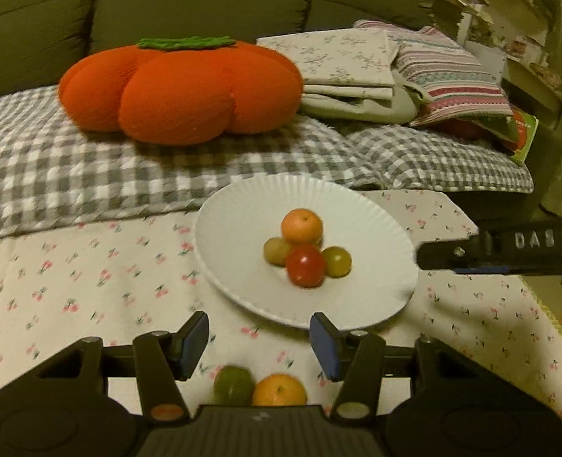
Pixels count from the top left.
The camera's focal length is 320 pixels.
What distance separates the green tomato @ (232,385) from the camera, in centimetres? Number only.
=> 18.4
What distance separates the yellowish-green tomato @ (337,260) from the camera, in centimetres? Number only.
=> 29.1
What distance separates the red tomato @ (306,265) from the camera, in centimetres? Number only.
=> 27.1
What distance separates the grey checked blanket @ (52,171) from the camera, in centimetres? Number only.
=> 28.6
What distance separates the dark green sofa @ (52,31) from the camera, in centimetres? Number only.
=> 52.2
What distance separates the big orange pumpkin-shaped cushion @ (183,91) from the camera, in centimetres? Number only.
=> 30.2
